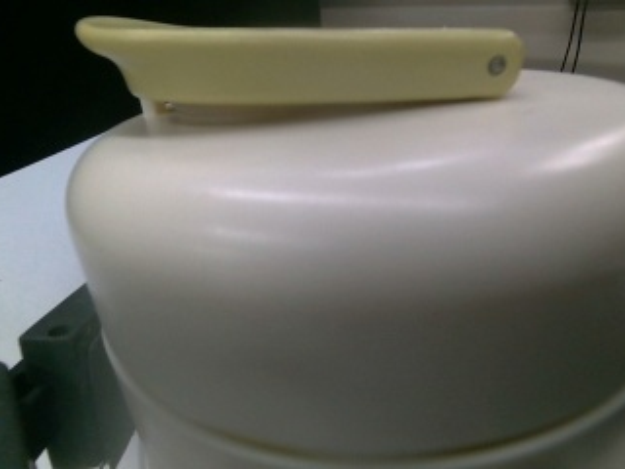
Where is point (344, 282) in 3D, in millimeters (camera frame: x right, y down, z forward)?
(3, 5, 43)

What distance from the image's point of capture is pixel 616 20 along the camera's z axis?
3.392 feet

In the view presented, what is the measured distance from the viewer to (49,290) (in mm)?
230

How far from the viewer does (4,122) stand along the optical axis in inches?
26.91

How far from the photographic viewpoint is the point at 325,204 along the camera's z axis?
4.5cm

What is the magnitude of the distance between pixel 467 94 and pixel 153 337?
5.2cm

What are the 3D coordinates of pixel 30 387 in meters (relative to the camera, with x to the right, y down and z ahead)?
(-0.042, 0.023, 0.065)

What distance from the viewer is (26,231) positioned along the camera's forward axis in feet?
0.937

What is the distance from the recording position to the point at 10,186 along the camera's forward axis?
1.156ft

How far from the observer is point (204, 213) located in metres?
0.047

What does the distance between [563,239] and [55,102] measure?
0.865 meters

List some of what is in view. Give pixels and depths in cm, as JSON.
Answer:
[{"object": "pale yellow lever", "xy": [303, 65], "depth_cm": 5.2}]

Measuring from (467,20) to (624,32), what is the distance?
39.7cm

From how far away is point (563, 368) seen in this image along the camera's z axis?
48 mm

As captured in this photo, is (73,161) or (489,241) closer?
(489,241)

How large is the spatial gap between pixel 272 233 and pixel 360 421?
24mm

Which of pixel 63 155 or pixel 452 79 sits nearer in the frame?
pixel 452 79
